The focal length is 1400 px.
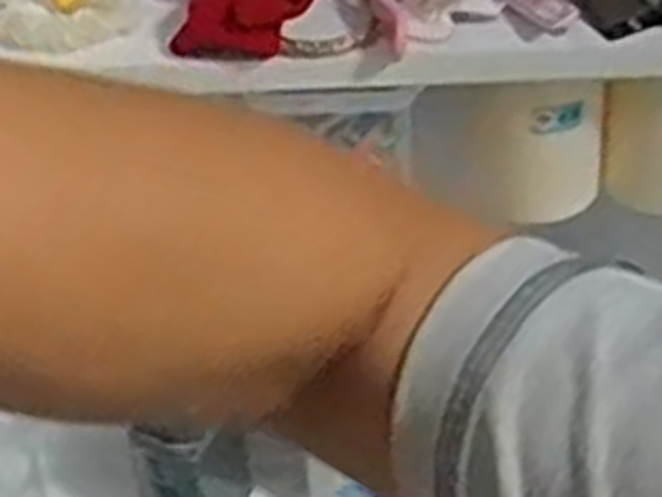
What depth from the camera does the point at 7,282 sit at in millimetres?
234

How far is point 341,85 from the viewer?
612 mm

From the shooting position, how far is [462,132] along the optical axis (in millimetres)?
646

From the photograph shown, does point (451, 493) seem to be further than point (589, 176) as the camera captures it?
No

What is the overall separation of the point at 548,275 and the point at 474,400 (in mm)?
33

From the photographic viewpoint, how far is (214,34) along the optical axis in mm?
605

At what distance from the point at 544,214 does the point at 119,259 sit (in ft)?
1.57

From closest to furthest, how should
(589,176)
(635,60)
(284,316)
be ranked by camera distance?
(284,316)
(635,60)
(589,176)

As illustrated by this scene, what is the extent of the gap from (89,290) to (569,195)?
477mm

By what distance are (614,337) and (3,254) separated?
0.12 meters

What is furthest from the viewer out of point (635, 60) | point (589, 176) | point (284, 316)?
point (589, 176)

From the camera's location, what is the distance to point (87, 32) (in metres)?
0.62

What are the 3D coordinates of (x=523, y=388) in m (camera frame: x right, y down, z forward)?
(0.037, 0.027, 0.269)

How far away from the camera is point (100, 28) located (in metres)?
0.62

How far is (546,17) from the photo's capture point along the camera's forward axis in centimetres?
60.4

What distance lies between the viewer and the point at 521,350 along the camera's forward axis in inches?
10.70

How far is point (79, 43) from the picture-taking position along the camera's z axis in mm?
618

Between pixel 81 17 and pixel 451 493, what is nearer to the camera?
pixel 451 493

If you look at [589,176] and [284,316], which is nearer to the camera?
[284,316]

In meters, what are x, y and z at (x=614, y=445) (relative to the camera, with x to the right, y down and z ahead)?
(0.053, 0.037, 0.261)

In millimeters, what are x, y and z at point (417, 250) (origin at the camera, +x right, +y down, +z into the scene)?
(18, 1, 298)
